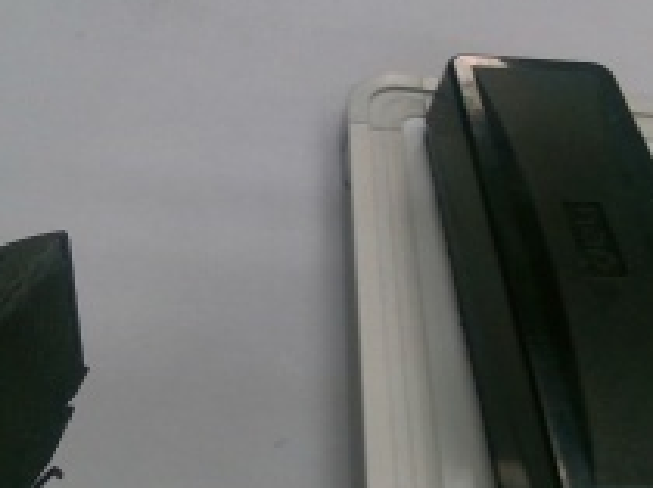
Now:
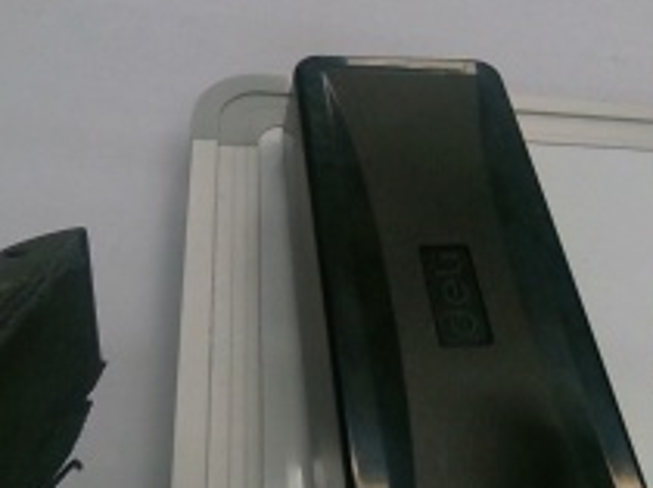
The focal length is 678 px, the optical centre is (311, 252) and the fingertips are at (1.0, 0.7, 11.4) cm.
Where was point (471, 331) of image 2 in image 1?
[608, 265]
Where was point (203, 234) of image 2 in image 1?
[365, 200]
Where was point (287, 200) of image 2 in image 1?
[429, 175]
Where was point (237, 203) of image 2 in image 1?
[390, 176]
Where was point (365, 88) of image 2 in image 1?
[505, 79]
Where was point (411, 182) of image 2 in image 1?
[550, 152]
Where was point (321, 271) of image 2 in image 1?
[487, 219]
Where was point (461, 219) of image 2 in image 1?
[593, 182]
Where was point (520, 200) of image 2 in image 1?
[639, 170]
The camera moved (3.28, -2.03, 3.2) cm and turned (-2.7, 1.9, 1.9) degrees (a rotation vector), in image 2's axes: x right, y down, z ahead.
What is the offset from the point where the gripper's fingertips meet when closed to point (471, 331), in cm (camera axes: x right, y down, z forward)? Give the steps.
Same point in image 1: (608, 265)
Lens distortion: small
Without the rotation = (608, 265) rotated by (2.7, -1.9, -1.9) degrees = (581, 224)
Shift in x = 581 - 471 = 110 px
Pixels from centre = 581 - 311 = 270 px
Depth = (focal length · move right - pixels from centre · move ahead) / shift = (678 · 3.28 - 270 · 3.2) / 110 = (2223.84 - 864) / 110 = 1359.84 / 110 = 12.4 cm
Right of the camera = (x - centre x) · depth / focal length = (471 - 311) · 12.4 / 678 = 2.9 cm
Down from the camera = (y - centre y) · depth / focal length = (331 - 252) · 12.4 / 678 = 1.4 cm
Offset = (right, down, depth) - fingertips = (2.9, 1.4, 12.4) - (1.0, 0.7, 11.4) = (1.9, 0.7, 1.0) cm
Between the fingers? maybe
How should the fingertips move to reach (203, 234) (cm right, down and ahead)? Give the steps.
Same point in image 1: (365, 200)
Lens distortion: small
Without the rotation = (365, 200) rotated by (2.7, -1.9, -1.9) degrees = (340, 166)
Shift in x = 340 - 203 = 137 px
Pixels from centre = 340 - 311 = 29 px
Depth = (focal length · move right - pixels from centre · move ahead) / shift = (678 · 3.28 - 29 · 3.2) / 137 = (2223.84 - 92.8) / 137 = 2131.04 / 137 = 15.6 cm
Right of the camera = (x - centre x) · depth / focal length = (203 - 311) · 15.6 / 678 = -2.5 cm
Down from the camera = (y - centre y) · depth / focal length = (234 - 252) · 15.6 / 678 = -0.4 cm
Offset = (right, down, depth) - fingertips = (-2.5, -0.4, 15.6) - (1.0, 0.7, 11.4) = (-3.5, -1.1, 4.2) cm
Between the fingers? no
